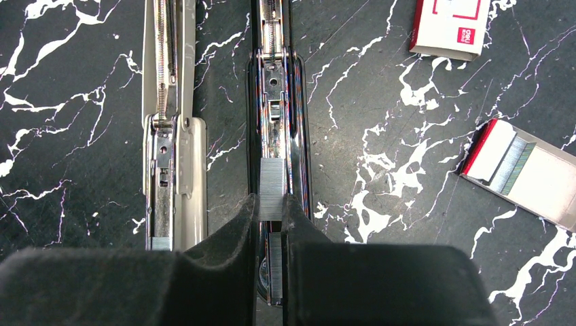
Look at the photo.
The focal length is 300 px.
**What's the z-distance of pixel <200, 109> from the camera, in centimetres?**
19.1 centimeters

**What's the z-distance of pixel <274, 80> from the camera, in centimetres?**
16.4 centimeters

**What's the z-distance of pixel <441, 50> from the camera, in centimetres?**
17.7 centimeters

**What's the z-distance of pixel <304, 53> from the camera, in centimetres?**
18.8 centimeters

